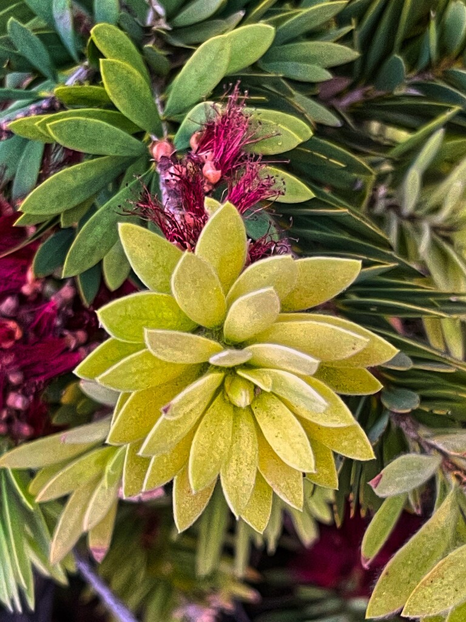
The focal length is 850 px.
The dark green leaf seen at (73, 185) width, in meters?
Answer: I'd say 0.013 meters.
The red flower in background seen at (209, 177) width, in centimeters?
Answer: Something like 4.8 centimeters.
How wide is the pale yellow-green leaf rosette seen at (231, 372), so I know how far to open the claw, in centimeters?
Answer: I'd estimate 10.0 centimeters.
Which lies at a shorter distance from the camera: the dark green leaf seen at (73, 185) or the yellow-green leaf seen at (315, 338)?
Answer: The yellow-green leaf is nearer the lens.
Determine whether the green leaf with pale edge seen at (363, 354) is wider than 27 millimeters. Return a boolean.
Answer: False
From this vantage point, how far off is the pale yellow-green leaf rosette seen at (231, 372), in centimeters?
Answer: It's about 27.0 centimeters away.
